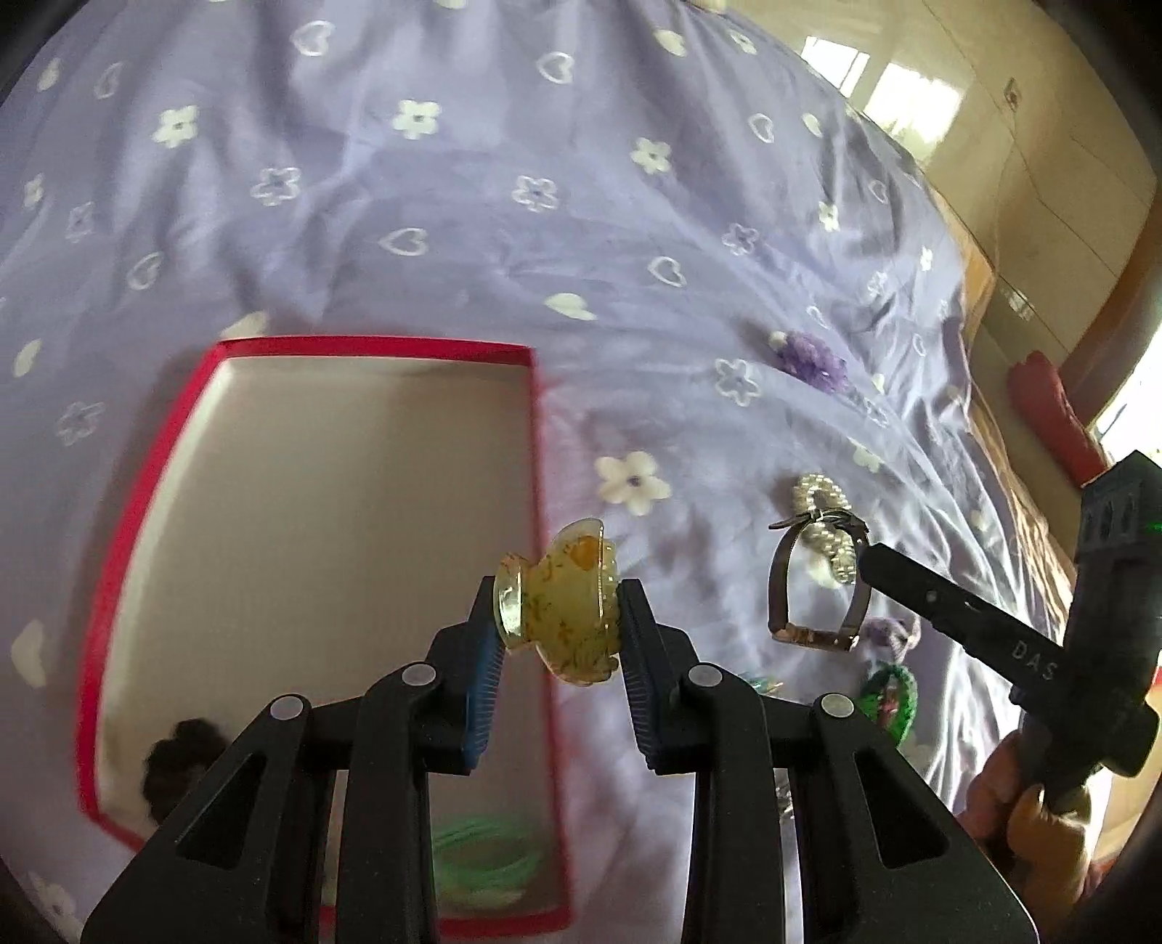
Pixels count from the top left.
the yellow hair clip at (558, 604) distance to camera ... 10.7 cm
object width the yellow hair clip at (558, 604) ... 3.0 cm
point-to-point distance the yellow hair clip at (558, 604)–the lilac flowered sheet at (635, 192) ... 44.9 cm
